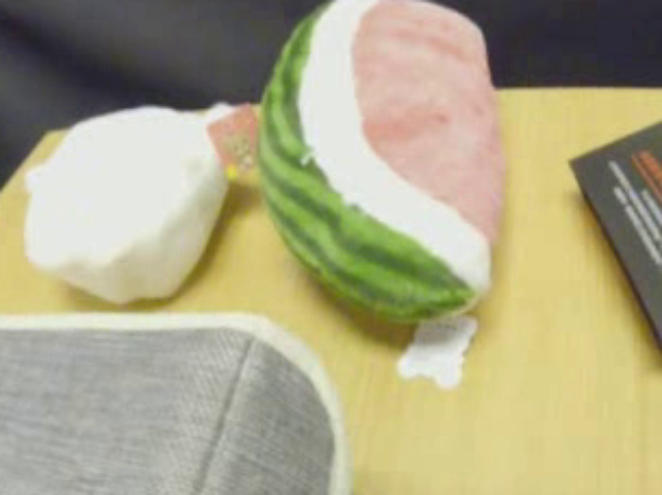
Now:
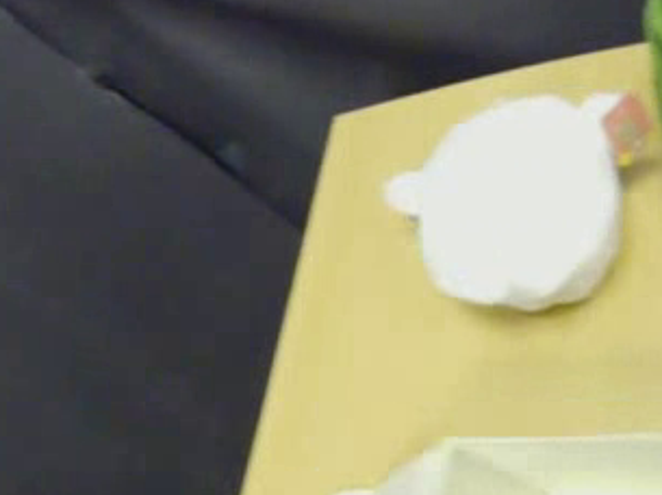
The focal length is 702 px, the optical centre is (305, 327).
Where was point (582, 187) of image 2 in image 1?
[165, 182]
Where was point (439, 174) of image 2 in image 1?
[57, 164]
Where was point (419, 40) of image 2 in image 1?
[141, 73]
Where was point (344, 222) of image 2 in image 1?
[1, 213]
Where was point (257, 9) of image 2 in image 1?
[10, 17]
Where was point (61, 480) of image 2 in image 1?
out of view
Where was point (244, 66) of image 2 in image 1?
out of view
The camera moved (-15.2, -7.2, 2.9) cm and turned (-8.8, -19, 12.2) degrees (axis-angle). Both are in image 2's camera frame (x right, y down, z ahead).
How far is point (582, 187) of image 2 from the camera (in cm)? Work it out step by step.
Match in image 1: (165, 182)
Lens distortion: too large to triangulate
Depth ≈ 40.5 cm
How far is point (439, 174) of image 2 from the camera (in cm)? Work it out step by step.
Match in image 1: (57, 164)
Lens distortion: too large to triangulate
Depth ≈ 46.7 cm
